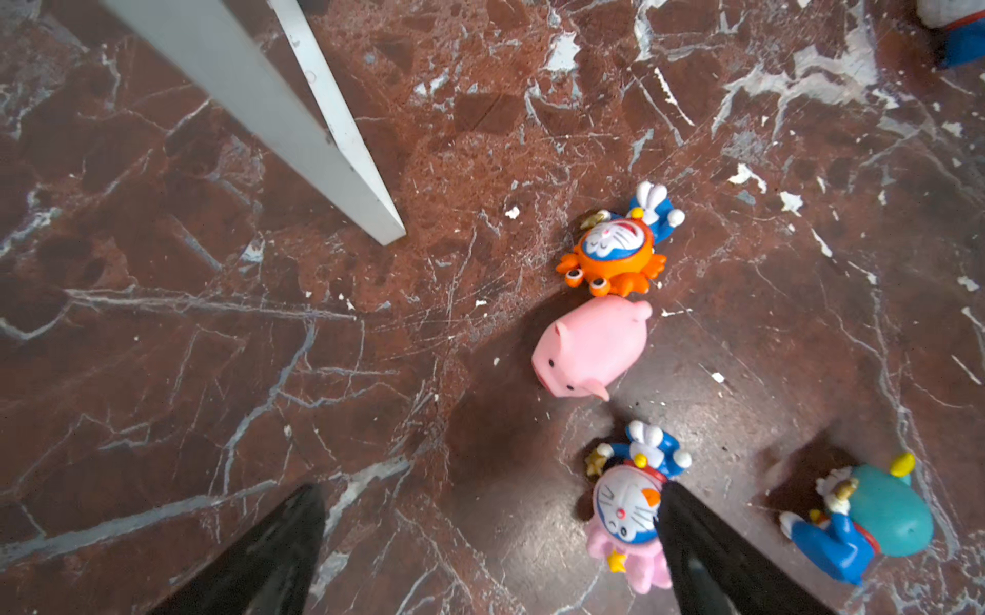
Operator: In this photo, which way should my eyes move to go from the pink pig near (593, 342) to the teal figurine, right or left?
Robot: right
Operator: Suppose the arm on whichever side of the frame is closer handles the teal figurine. Is that the right-side arm?
Robot: yes
